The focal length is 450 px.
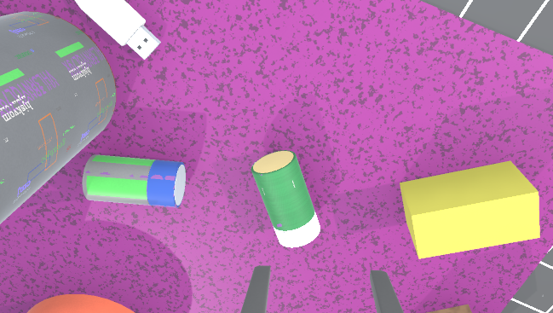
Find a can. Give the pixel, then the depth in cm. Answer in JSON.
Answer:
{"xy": [9, 117], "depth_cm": 16.3}

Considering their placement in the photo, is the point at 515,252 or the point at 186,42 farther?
the point at 515,252

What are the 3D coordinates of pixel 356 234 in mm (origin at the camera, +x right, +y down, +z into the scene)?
(50, 49, 280)

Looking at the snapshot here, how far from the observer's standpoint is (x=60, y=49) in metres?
0.207

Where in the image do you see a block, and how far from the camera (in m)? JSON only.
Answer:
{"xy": [470, 209], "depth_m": 0.226}

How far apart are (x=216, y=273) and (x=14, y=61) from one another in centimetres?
17.9

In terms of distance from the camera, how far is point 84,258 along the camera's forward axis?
11.92 inches

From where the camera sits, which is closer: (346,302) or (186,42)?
(186,42)

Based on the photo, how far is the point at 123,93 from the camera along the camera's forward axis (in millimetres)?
250

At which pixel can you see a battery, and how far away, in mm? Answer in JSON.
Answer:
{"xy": [134, 181], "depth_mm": 245}

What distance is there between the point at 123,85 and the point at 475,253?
0.235 m

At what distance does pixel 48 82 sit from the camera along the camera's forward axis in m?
0.188

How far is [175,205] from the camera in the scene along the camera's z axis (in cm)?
25.2

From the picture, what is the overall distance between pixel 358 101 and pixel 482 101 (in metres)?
0.067

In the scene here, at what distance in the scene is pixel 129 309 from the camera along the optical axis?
1.049ft

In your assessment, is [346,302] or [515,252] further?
[346,302]

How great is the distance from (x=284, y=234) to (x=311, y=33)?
111 millimetres

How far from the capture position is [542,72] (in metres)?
0.228

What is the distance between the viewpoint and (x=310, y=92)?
242mm

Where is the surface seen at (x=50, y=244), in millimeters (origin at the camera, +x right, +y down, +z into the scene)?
(-147, 57, 299)

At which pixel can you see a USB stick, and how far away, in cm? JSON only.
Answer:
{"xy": [115, 16], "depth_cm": 22.3}
